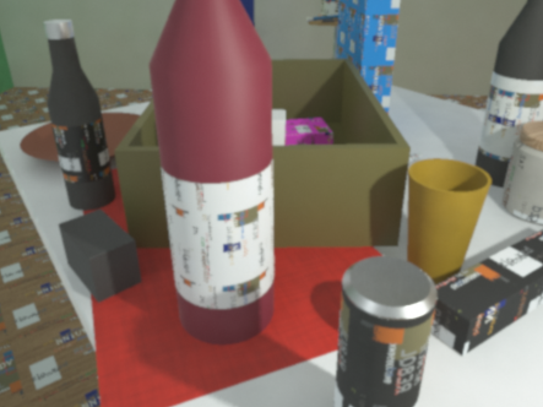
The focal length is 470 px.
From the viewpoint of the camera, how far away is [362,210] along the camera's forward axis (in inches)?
20.09

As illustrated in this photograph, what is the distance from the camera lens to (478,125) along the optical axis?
858 millimetres

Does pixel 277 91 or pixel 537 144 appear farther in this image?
pixel 277 91

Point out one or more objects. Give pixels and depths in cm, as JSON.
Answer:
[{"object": "box", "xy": [370, 21], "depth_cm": 71.4}, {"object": "bottle", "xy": [525, 68], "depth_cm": 57.0}, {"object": "can", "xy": [381, 357], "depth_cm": 27.0}]

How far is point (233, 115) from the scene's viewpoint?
0.313 meters

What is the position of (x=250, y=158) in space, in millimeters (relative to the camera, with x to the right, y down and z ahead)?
(-15, -32, 336)

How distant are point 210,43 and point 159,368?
259mm

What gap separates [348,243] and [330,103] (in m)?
0.392

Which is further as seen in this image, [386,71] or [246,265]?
[386,71]

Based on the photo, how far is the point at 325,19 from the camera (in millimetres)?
1016

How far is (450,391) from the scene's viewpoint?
371 millimetres

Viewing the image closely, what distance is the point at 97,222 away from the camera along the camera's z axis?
1.588 ft

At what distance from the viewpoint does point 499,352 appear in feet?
1.325

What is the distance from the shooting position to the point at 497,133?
0.625m

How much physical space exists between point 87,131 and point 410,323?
0.449 metres

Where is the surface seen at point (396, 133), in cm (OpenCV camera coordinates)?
(13.6, -7.7, 50.9)

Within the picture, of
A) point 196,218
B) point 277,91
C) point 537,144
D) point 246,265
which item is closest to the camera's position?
point 196,218

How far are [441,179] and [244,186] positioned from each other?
9.37 inches
